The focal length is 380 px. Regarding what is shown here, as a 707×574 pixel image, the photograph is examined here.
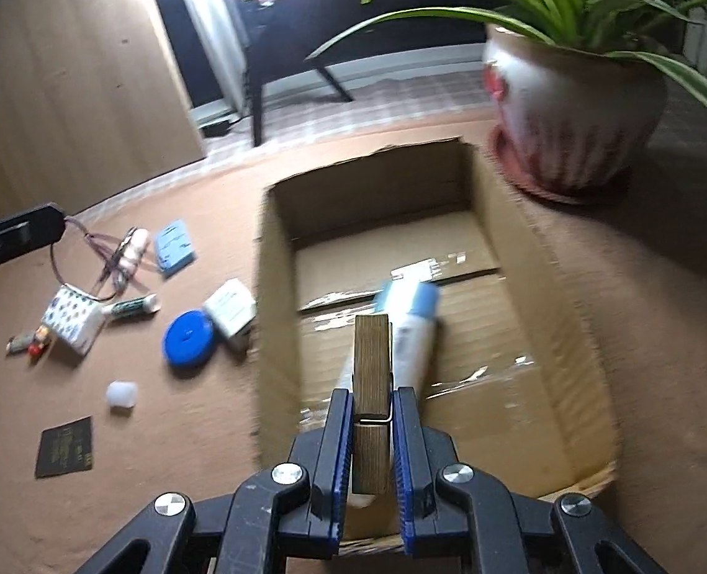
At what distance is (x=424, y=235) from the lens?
305 millimetres

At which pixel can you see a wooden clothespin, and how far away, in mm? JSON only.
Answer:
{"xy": [373, 367], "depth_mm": 125}

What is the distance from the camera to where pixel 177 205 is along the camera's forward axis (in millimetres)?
429

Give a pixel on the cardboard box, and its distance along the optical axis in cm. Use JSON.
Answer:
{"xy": [569, 305], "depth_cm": 18.2}

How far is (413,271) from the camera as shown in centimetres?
28.7

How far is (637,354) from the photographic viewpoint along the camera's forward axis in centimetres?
21.2

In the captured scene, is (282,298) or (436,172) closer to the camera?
(282,298)

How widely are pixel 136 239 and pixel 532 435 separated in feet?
1.382

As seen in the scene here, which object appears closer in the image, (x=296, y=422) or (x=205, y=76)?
(x=296, y=422)

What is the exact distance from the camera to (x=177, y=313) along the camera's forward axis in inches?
12.75

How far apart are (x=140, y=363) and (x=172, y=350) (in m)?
0.050

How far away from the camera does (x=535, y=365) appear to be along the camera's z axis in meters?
0.221

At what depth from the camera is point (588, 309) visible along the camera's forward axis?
24.1 centimetres

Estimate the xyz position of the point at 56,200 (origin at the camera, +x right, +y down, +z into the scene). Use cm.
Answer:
(-50.7, -15.1, 49.6)

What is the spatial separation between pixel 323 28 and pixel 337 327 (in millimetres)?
489

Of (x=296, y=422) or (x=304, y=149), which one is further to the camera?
(x=304, y=149)

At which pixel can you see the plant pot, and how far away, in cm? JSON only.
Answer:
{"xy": [575, 113], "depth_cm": 21.7}

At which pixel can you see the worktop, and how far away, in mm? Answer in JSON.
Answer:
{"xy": [681, 367], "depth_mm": 196}

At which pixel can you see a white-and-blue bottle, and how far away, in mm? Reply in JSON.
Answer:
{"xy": [411, 330], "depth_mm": 226}

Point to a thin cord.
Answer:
[79, 255]

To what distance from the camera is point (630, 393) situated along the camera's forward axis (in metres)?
0.198

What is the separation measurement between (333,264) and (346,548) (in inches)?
8.51

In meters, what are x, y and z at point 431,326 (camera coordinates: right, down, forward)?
(0.048, 0.025, 0.234)
